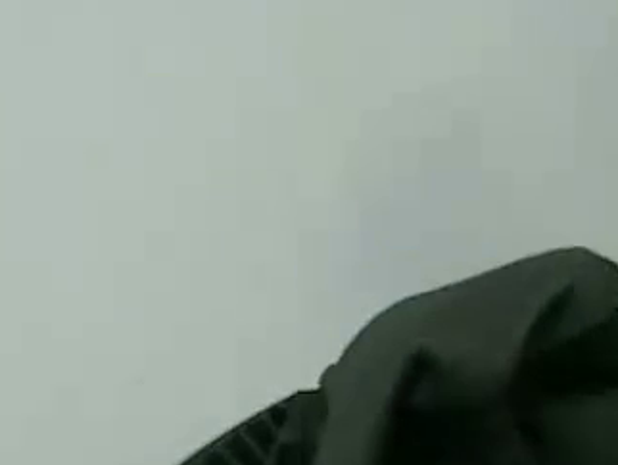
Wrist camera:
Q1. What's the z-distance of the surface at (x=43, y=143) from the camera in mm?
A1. 436 mm

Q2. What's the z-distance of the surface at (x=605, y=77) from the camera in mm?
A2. 436 mm

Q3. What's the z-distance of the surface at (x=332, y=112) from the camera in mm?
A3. 431 mm

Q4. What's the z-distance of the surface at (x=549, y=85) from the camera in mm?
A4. 435 mm

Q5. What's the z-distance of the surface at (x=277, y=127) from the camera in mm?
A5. 433 mm

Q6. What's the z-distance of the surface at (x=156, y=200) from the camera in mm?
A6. 453 mm

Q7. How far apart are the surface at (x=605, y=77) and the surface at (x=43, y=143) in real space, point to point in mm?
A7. 282 mm

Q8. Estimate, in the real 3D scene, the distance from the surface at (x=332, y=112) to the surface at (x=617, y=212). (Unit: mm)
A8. 174 mm

